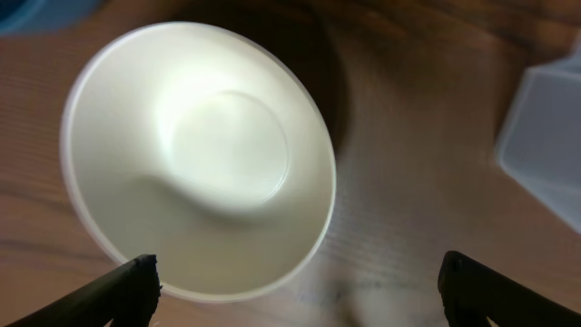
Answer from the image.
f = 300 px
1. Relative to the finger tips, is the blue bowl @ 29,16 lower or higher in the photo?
higher
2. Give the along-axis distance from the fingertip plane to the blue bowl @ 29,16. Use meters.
approx. 0.103 meters
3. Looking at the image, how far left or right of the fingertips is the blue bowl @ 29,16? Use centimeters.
left 13.9 centimeters
